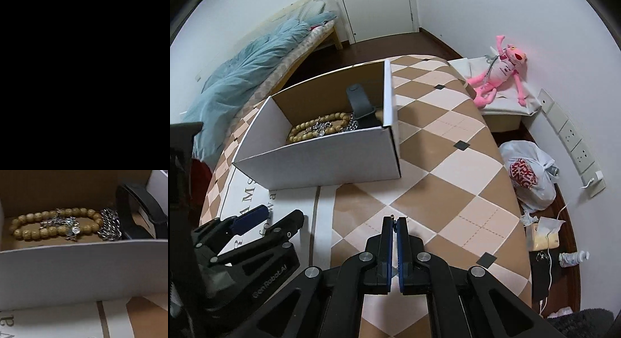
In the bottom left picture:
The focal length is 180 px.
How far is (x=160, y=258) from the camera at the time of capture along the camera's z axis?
0.358ft

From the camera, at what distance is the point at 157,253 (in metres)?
0.104

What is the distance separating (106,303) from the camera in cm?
14.5

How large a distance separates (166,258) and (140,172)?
0.124 metres

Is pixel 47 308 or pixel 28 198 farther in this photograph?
pixel 28 198

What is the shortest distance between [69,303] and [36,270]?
5.6 cm

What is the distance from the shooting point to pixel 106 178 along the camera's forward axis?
189 mm

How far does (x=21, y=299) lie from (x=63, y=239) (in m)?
0.082

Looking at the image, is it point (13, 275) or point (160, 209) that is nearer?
point (13, 275)

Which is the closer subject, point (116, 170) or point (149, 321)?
point (149, 321)

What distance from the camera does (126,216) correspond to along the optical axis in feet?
0.637

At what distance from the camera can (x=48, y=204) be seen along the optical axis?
19.7cm

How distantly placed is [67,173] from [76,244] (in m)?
0.122

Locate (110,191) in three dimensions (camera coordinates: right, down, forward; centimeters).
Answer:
(3.3, -7.3, 20.2)

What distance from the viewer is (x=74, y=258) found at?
9.2cm

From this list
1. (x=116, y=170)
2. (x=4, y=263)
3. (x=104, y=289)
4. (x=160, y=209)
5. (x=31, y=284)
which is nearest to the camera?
(x=4, y=263)

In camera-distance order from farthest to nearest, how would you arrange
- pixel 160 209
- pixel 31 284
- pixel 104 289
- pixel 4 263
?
pixel 160 209
pixel 104 289
pixel 31 284
pixel 4 263

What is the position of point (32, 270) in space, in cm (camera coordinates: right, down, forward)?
(-2.7, 0.9, 9.3)

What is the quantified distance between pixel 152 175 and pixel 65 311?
0.177 metres

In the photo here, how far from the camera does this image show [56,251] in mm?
84

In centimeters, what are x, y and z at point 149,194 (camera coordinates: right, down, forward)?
(6.5, -6.0, 16.4)

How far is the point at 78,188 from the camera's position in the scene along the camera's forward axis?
0.191m

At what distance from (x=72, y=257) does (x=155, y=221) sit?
98mm
